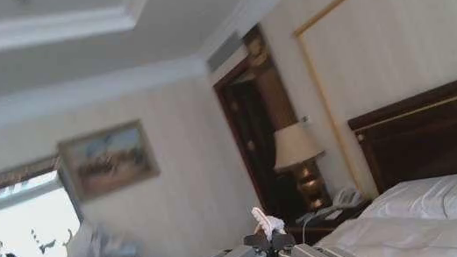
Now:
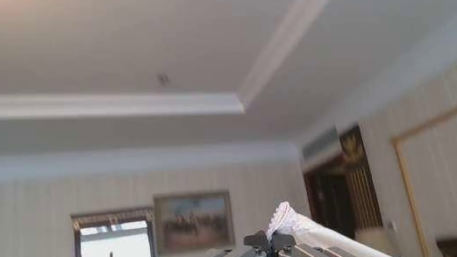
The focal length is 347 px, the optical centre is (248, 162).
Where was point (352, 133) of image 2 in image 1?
[255, 35]
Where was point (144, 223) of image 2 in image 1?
[55, 173]
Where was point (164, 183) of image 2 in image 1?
[64, 127]
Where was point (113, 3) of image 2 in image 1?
out of view
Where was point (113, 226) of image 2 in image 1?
[18, 185]
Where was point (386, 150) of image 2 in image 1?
[290, 45]
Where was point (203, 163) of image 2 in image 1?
[103, 96]
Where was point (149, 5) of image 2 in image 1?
out of view
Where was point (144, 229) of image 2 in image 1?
[58, 181]
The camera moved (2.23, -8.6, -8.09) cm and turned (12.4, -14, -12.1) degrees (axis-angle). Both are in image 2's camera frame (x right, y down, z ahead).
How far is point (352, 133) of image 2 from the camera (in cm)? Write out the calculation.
In image 1: (255, 35)
Lens distortion: small
With the camera's turn undone = (255, 35) rotated by (-12.4, 14, 12.1) degrees = (358, 124)
Parallax in y = 124 - 133 = -9 px, too small to triangulate
Estimated depth ≈ 318.0 cm
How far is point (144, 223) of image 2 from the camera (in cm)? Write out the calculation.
In image 1: (55, 173)
Lens distortion: small
With the camera's turn undone = (55, 173) rotated by (-12.4, 14, 12.1) degrees = (146, 215)
Parallax in y = 215 - 223 = -8 px, too small to triangulate
Estimated depth ≈ 338.5 cm
